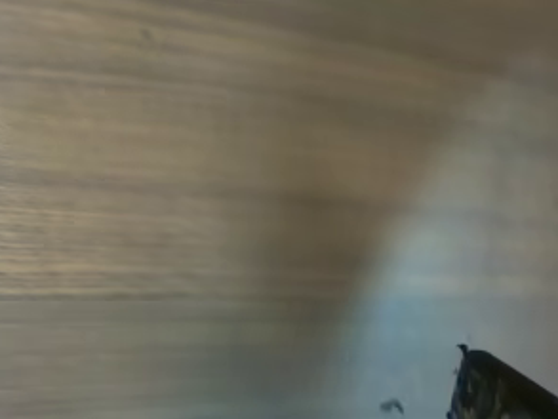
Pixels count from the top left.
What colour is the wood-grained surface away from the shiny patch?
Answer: It is a greyish brown.
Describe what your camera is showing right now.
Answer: A blurry close view of a wood-grained surface with a pale bluish sheen on the right, a tiny dark bit near the bottom, and a dark, rough-edged shape in the bottom right corner that may be part of your gripper.
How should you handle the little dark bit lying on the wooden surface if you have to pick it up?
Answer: Come down slowly and close your grip gently, since it is tiny and could easily be missed or pushed away.
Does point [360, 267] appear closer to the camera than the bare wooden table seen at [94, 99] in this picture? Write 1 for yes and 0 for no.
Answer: 0
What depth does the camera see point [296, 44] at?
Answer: approx. 36.0 centimetres
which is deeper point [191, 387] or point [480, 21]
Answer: point [480, 21]
